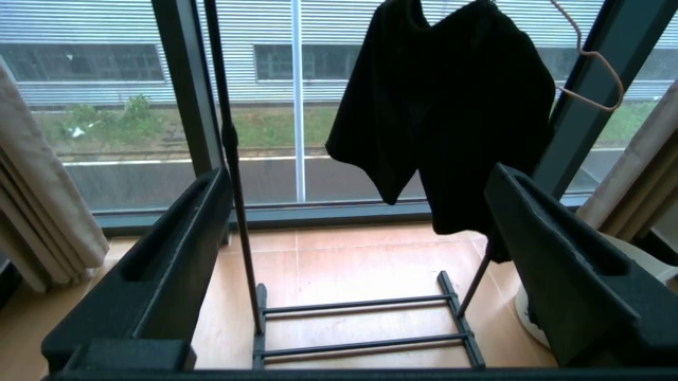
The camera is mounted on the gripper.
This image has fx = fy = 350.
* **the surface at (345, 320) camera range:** 4.3 feet.
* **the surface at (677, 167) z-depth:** 4.5 feet.
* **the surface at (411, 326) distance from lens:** 4.3 feet.
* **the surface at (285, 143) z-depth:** 4.8 feet.
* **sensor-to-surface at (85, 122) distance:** 4.2 feet.
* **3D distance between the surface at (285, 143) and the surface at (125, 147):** 2.1 feet.
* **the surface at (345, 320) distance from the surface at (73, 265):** 3.5 feet.
